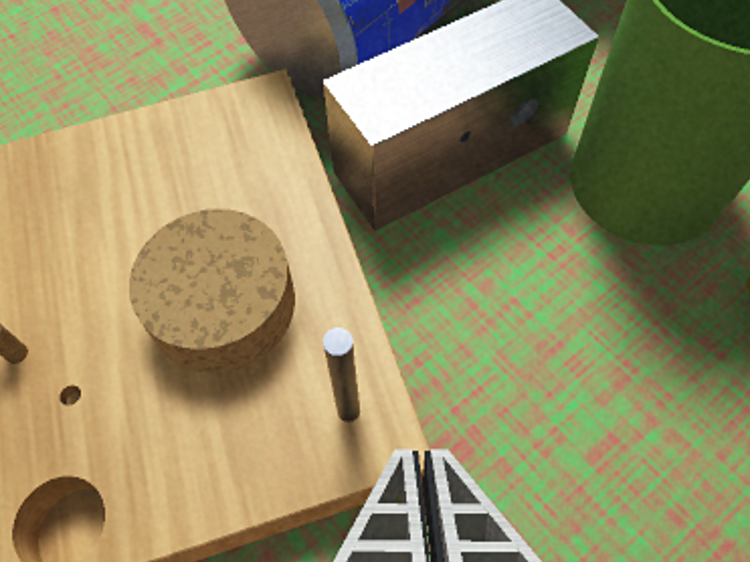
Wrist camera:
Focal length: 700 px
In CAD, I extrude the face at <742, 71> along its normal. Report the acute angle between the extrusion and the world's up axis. 89°
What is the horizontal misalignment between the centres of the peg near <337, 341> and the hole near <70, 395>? 3 inches
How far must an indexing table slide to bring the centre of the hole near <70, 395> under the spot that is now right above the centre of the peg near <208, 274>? 2 inches
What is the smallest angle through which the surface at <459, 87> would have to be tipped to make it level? 0°
